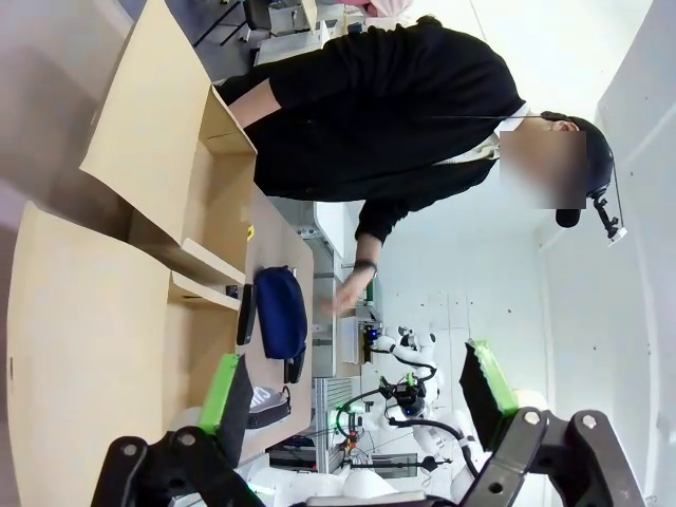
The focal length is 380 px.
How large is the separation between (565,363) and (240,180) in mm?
3030

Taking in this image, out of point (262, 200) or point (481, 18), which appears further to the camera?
point (481, 18)

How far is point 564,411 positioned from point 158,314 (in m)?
3.259

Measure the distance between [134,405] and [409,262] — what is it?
3319mm

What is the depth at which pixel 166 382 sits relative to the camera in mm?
483

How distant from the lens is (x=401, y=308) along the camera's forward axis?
11.191ft

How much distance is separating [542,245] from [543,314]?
0.630 meters

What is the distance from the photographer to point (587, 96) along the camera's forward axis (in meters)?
2.079

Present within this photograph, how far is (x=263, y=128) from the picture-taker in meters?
0.815

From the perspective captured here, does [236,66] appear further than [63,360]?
Yes

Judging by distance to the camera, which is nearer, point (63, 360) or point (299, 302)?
point (63, 360)

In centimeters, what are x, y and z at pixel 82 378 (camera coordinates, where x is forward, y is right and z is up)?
(24.1, -19.8, -9.3)

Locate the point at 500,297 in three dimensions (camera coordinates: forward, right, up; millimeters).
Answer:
(3229, 1460, -343)

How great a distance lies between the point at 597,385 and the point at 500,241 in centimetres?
163.6

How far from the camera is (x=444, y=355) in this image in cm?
321.2

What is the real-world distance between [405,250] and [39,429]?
11.406ft

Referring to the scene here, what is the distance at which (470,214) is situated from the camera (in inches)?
127.73

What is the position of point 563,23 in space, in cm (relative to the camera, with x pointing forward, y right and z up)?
(160.5, 127.9, 133.4)

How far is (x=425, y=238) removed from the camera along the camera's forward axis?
11.612 ft

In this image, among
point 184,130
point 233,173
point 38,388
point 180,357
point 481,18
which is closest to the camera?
point 38,388

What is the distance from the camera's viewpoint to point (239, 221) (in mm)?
615

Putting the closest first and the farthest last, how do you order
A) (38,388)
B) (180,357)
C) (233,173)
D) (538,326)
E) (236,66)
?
(38,388), (180,357), (233,173), (236,66), (538,326)

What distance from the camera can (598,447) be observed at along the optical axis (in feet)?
0.244
